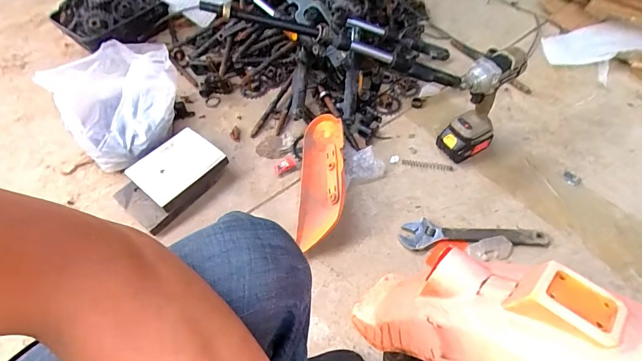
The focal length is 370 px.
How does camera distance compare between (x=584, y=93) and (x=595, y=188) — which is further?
(x=584, y=93)

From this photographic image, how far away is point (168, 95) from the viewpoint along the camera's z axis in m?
0.946

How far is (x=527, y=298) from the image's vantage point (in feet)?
0.989

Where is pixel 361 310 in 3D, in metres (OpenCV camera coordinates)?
(0.051, 0.164, 0.465)

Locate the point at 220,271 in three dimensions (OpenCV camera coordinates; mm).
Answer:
(-69, 62, 252)

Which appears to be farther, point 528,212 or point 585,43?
point 585,43

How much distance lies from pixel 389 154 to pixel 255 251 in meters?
0.673

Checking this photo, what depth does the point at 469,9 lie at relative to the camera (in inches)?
49.89

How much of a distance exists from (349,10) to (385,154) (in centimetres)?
40.8

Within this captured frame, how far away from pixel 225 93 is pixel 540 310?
0.954 m

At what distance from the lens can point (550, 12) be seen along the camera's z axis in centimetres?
123.8

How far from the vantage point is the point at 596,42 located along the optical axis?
1063 mm

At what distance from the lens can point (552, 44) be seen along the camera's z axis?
1106 mm

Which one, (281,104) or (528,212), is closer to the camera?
(528,212)

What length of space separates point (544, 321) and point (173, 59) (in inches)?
47.56

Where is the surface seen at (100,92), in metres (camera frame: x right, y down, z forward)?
(-0.595, -0.237, 0.997)

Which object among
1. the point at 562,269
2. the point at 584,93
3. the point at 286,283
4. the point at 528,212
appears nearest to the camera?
the point at 286,283

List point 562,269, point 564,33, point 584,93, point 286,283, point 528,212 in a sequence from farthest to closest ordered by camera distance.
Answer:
point 564,33 > point 584,93 > point 528,212 > point 562,269 > point 286,283

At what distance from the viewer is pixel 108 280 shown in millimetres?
182

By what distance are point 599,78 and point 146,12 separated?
134.6 cm

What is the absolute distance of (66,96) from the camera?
0.897 m

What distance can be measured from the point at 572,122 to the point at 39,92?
1.569m

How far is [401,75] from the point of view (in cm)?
101.2
